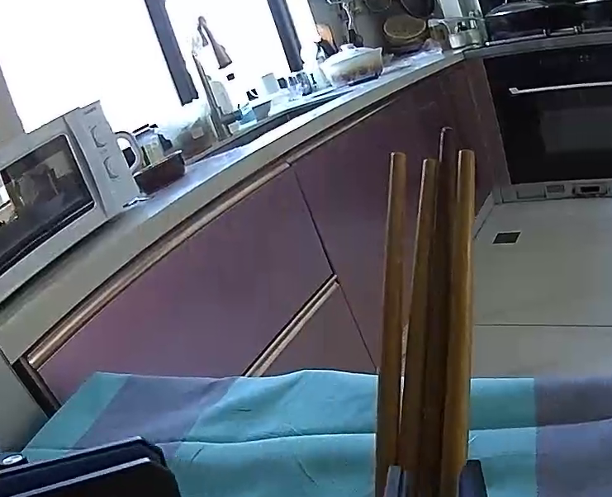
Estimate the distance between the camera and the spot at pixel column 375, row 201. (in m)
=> 1.5 m.
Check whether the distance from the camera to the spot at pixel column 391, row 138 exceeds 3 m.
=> No.
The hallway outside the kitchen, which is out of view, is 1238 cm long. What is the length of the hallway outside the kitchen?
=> 1238 cm
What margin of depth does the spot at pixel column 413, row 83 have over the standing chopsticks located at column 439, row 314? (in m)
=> 1.6 m.
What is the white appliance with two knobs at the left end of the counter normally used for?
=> It is a microwave oven, normally used for heating or cooking food.
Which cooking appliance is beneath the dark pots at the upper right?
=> The built-in oven
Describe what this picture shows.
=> A tilted view of a kitchen shows upright wooden chopsticks in front of a blue and teal cloth, with purple cabinets, a microwave, a sink faucet and a built-in oven behind.
